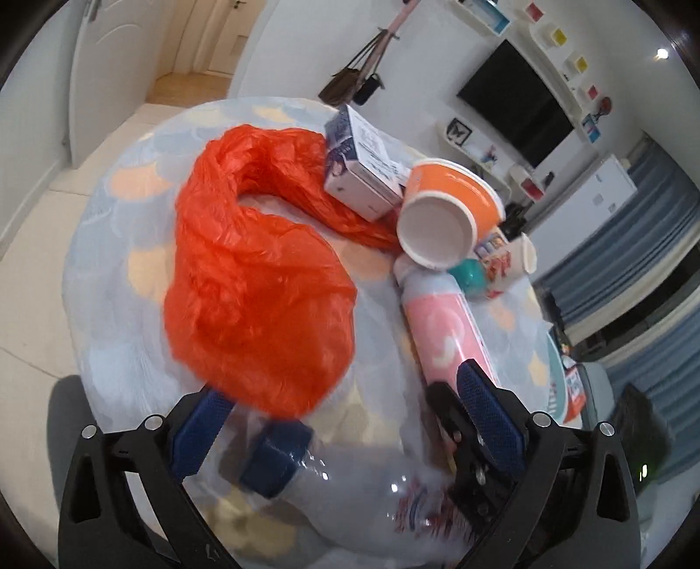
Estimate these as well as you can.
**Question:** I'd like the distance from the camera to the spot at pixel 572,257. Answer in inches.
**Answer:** Approximately 84.1 inches.

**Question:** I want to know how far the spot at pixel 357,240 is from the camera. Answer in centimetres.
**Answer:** Approximately 22.0 centimetres.

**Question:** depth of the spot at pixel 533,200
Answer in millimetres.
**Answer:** Approximately 1993 millimetres.

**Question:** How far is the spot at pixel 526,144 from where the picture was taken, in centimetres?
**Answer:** Approximately 159.9 centimetres.

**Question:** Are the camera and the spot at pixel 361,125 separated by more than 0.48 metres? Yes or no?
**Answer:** No.

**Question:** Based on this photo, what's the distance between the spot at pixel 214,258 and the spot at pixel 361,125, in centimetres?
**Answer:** Approximately 19.8 centimetres.

